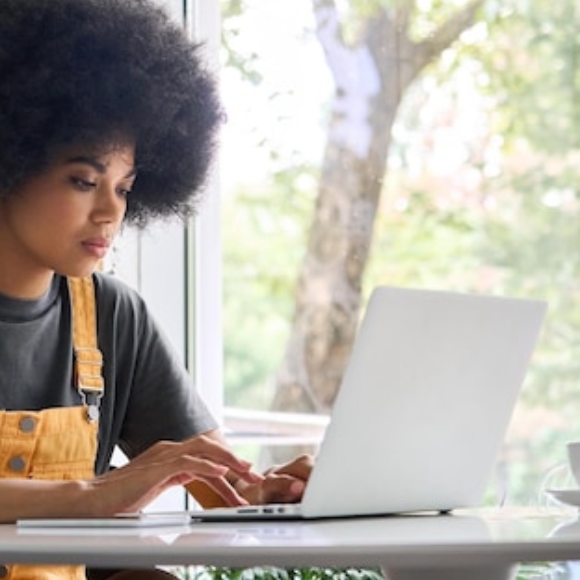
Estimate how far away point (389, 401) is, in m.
1.665
